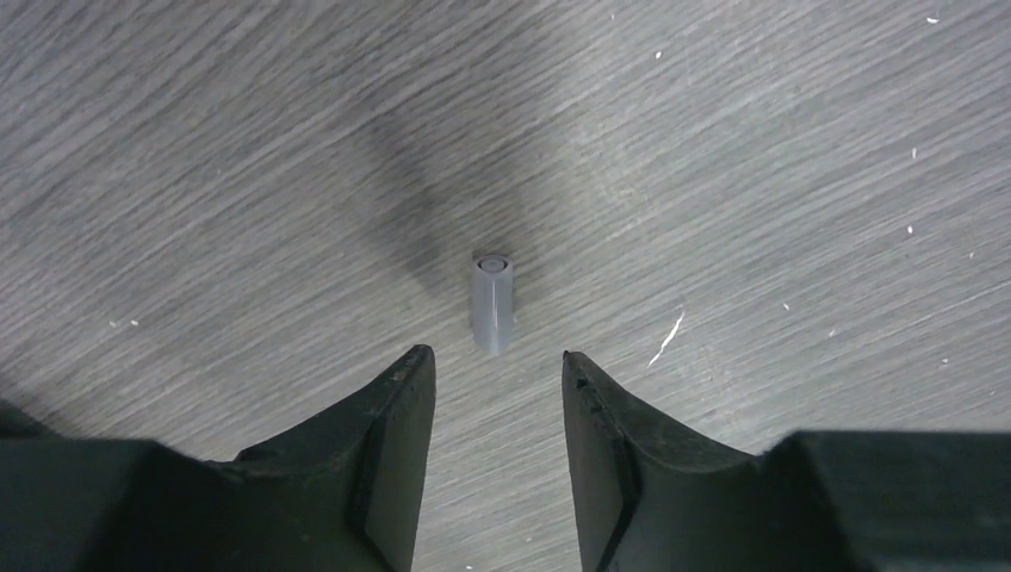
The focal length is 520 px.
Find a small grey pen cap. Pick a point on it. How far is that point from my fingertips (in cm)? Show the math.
Where the fingertips would meet: at (496, 351), depth: about 14.9 cm
Small grey pen cap: at (492, 267), depth: about 15.1 cm
Ahead = object depth - fingertip depth = 15.1 - 14.9 = 0.2 cm
Right of the fingertips: about -0.1 cm
Down from the fingertips: about -2.4 cm
Straight-line distance = sqrt(ahead^2 + right^2 + down^2) = sqrt(0.2^2 + (-0.1)^2 + (-2.4)^2) = 2.4 cm
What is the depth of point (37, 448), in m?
0.03
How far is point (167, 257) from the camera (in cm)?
14.9
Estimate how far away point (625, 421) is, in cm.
8.4
